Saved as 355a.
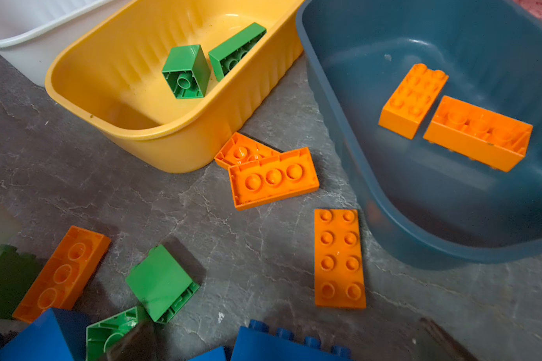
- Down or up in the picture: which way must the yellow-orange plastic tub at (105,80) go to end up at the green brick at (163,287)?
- Down
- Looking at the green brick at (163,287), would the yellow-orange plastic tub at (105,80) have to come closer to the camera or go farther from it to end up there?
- Closer
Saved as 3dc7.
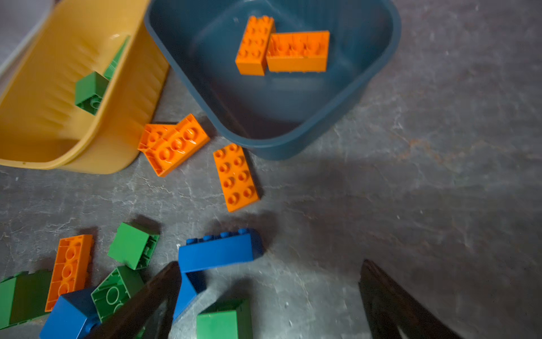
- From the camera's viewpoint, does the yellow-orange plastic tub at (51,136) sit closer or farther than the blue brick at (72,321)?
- Farther
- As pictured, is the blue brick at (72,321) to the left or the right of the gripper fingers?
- Left
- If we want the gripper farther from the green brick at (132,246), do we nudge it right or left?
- Right
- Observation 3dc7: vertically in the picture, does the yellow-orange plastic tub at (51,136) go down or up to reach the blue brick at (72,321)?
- Down
